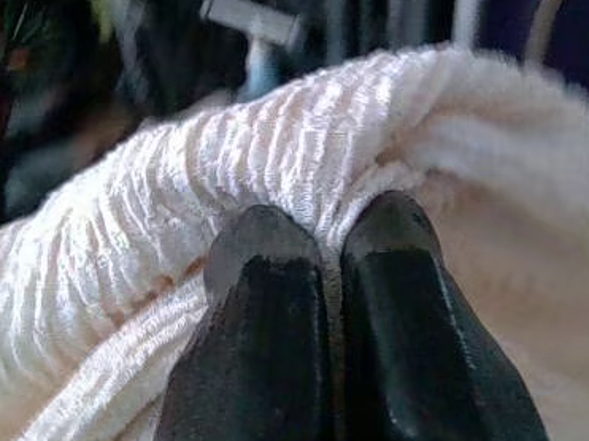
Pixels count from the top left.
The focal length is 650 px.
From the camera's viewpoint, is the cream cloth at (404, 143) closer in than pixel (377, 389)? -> no
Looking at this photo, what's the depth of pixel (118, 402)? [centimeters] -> 8.8 centimeters
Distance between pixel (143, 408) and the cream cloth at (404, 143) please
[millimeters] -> 55 millimeters
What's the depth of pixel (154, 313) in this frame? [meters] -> 0.101 meters
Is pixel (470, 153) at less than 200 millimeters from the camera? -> yes
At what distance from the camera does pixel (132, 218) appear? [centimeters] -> 10.9 centimeters
